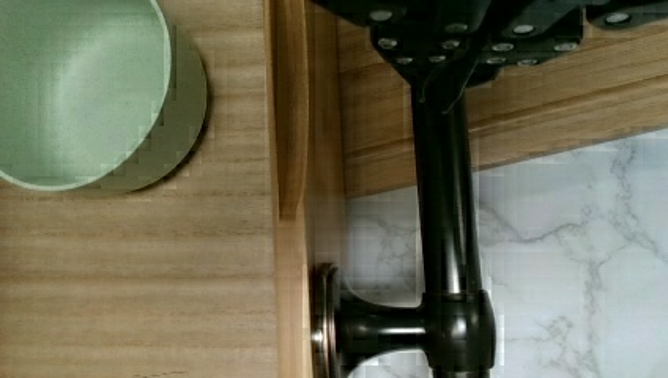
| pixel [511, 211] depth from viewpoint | 267 millimeters. |
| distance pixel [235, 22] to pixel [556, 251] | 222 millimeters. |
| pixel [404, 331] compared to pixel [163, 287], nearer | Pixel [404, 331]. |
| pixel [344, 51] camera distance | 272 millimeters. |
